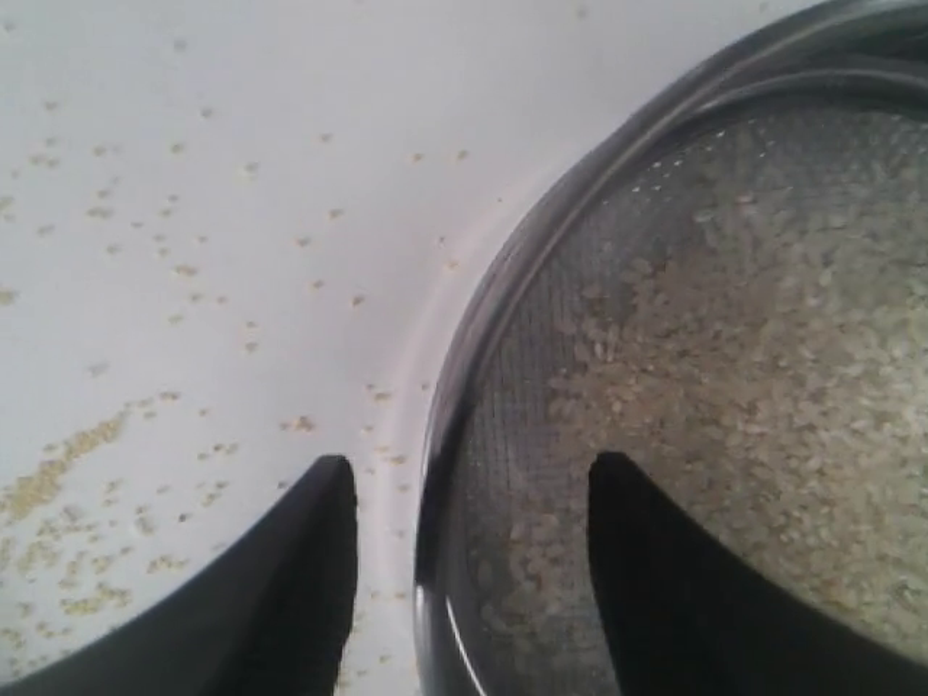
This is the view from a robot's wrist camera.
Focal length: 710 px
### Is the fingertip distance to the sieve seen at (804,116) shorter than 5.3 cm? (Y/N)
N

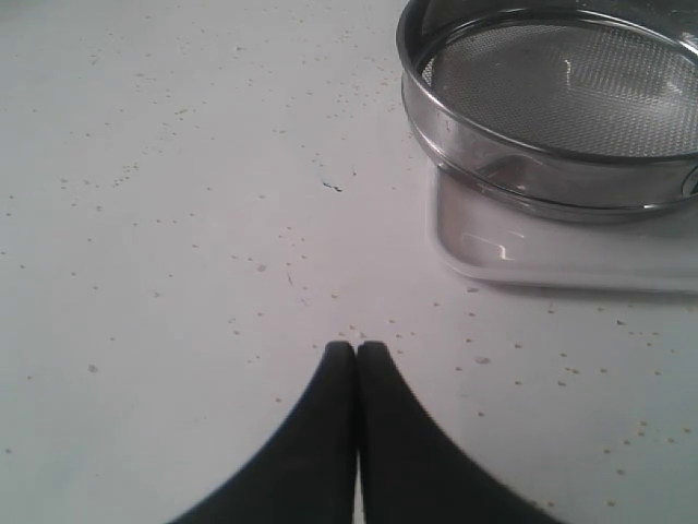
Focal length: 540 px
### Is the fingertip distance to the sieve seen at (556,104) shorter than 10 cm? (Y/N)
N

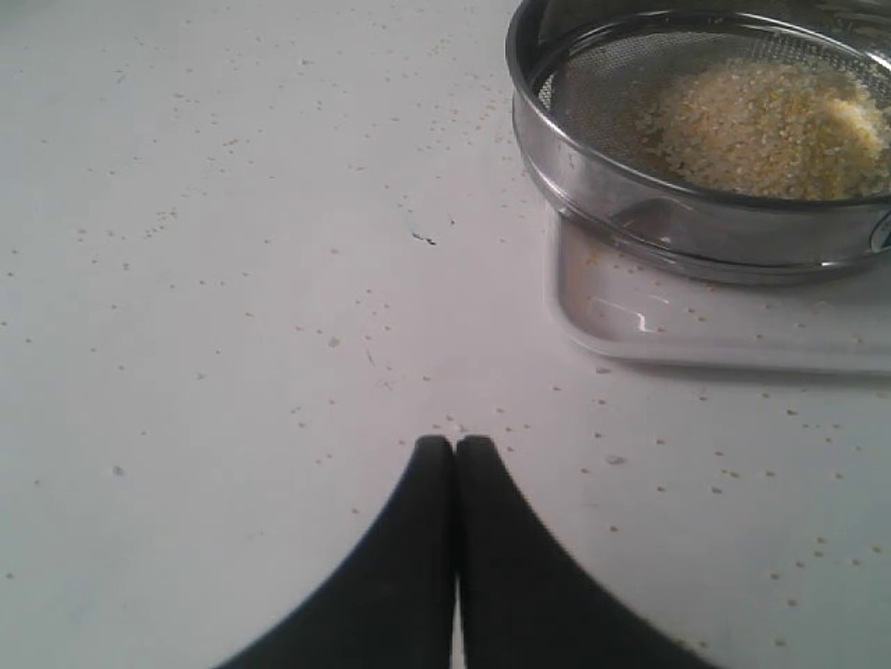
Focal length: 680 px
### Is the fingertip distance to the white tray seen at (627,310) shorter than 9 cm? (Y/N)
N

